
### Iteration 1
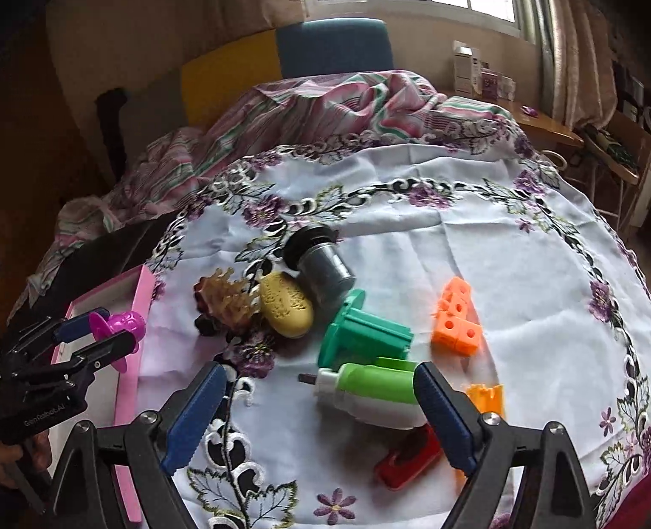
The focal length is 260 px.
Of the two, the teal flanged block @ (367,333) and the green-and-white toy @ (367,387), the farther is the teal flanged block.
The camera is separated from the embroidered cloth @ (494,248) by 25.5 centimetres.

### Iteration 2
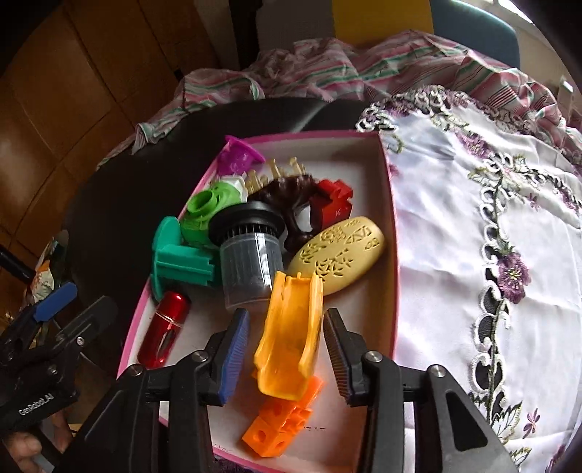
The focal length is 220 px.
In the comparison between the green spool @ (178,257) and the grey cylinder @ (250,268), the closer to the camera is the grey cylinder.
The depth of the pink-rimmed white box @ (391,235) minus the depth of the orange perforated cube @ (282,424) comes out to 4.4 centimetres.
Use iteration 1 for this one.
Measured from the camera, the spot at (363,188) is 35.5 centimetres away.
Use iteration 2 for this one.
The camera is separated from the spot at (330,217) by 16.2 centimetres.
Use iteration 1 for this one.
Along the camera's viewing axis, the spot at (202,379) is 8.9 centimetres out.
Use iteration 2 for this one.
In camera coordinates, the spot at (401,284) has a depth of 15.1 centimetres.
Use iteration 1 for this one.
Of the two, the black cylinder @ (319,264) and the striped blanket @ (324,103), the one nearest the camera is the black cylinder.
